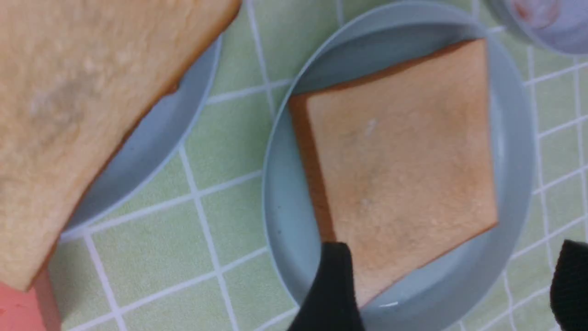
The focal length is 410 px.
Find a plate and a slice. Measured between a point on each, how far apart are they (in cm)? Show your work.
Plate: pixel (145, 153), depth ~ 17.4 cm
Slice: pixel (392, 128), depth ~ 21.8 cm
Gap in the image plane ~ 11.5 cm
Depth gap = 21.8 - 17.4 = 4.4 cm
Distance = sqrt(gap in the image plane**2 + depth gap**2) = sqrt(11.5**2 + 4.4**2) = 12.3 cm
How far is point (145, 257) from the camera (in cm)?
19.2
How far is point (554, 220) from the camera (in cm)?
32.1
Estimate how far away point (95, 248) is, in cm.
18.3
